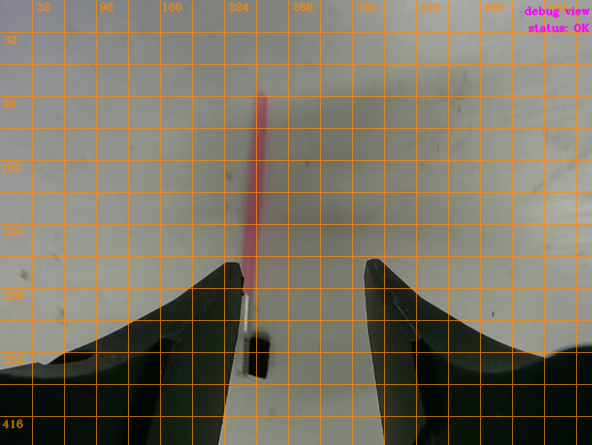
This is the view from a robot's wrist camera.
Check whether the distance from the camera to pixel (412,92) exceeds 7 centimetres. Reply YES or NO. YES
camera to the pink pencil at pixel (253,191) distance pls In camera coordinates, the pink pencil at pixel (253,191) has a depth of 18.2 centimetres.
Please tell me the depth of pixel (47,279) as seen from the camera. In camera coordinates, pixel (47,279) has a depth of 22.8 centimetres.
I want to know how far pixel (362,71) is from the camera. The z-distance from the camera to pixel (362,71) is 15.6 centimetres.
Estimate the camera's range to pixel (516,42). Looking through the camera, pixel (516,42) is about 14.1 centimetres away.
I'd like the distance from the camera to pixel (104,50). The distance from the camera to pixel (104,50) is 17.6 centimetres.
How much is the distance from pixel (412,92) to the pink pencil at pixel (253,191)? The straight-line distance between pixel (412,92) and the pink pencil at pixel (253,191) is 7.3 centimetres.
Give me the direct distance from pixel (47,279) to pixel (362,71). The estimated distance from pixel (362,71) to pixel (47,279) is 18.4 centimetres.
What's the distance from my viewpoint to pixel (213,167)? Pixel (213,167) has a depth from the camera of 18.4 centimetres.
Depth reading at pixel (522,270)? Pixel (522,270) has a depth from the camera of 16.9 centimetres.
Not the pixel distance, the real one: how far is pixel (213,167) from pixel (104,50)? The segment joining pixel (213,167) and pixel (104,50) has a length of 6.2 centimetres.
